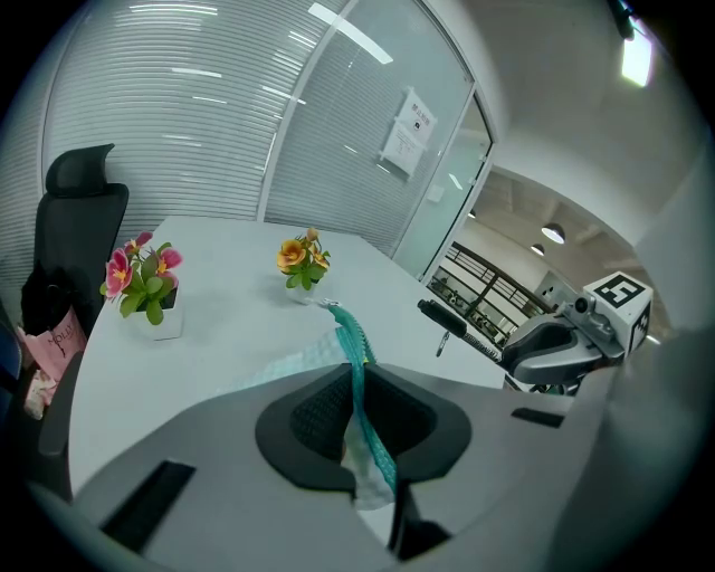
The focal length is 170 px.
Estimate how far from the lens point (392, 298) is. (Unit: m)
0.53
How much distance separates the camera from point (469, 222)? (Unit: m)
4.42
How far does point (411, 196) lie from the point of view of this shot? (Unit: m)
1.16
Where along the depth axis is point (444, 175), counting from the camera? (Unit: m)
1.40
